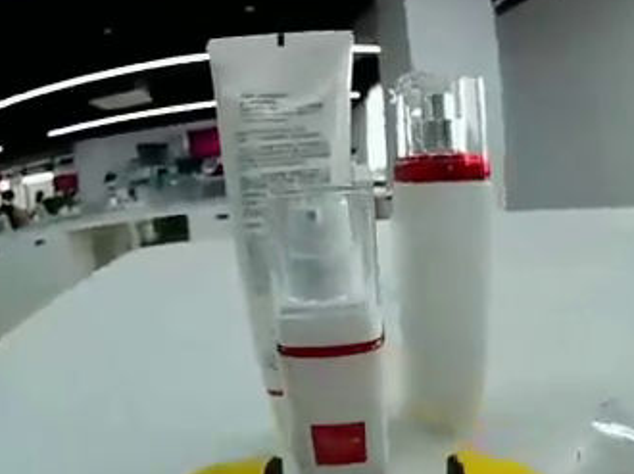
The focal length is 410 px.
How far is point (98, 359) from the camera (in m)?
0.283
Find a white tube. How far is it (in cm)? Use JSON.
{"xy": [281, 85], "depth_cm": 14.8}
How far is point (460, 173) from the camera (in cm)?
16.1
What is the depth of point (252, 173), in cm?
15.1
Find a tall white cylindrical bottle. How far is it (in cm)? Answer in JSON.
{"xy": [442, 171], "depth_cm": 16.1}
